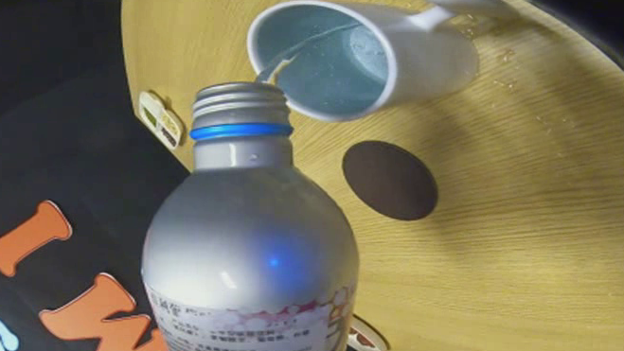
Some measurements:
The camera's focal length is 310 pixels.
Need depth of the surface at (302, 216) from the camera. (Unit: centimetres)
7.8cm
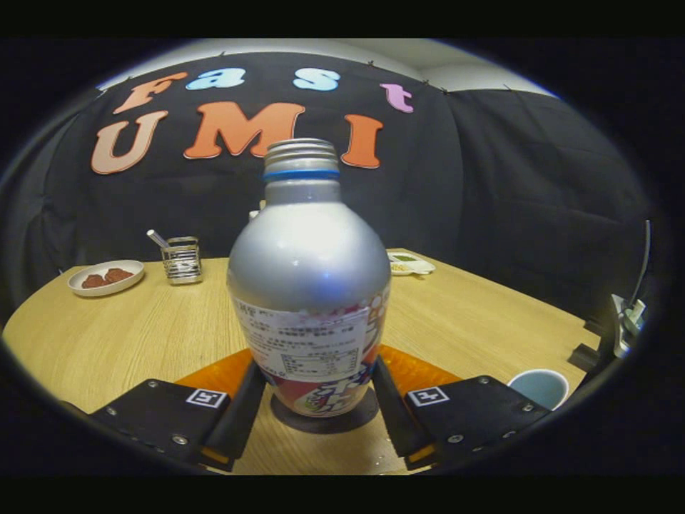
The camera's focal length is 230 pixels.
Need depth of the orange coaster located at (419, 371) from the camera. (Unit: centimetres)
10.0cm
